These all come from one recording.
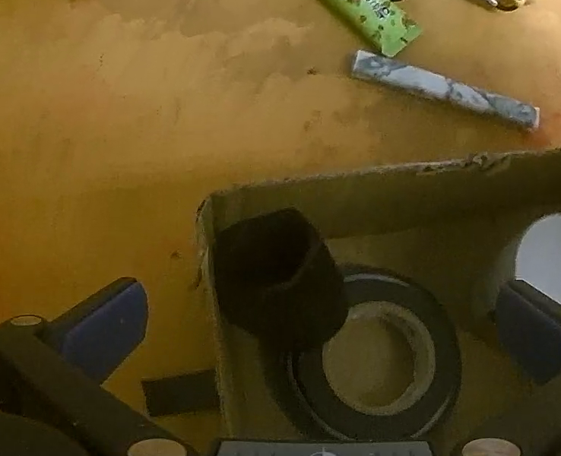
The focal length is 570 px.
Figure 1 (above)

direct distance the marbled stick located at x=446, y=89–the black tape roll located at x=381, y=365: 149 mm
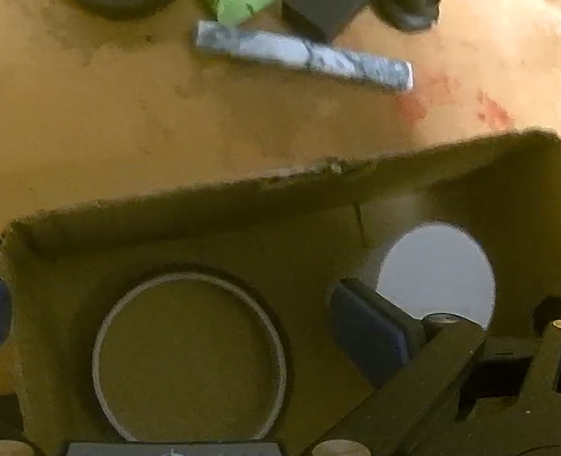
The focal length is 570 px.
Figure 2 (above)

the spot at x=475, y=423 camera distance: 72 mm
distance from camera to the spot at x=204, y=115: 248 mm
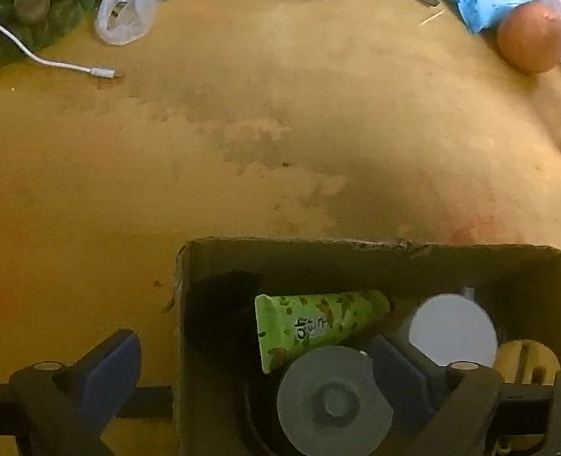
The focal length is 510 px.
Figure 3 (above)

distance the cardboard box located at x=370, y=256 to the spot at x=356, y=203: 92 mm
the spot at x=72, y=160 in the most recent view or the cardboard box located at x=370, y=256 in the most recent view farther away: the spot at x=72, y=160 in the most recent view
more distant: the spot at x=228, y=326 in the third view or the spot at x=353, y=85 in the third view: the spot at x=353, y=85 in the third view
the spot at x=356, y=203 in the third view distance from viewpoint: 333 mm
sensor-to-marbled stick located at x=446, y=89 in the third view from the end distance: 290 mm
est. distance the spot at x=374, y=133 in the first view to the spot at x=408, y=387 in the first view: 128 mm
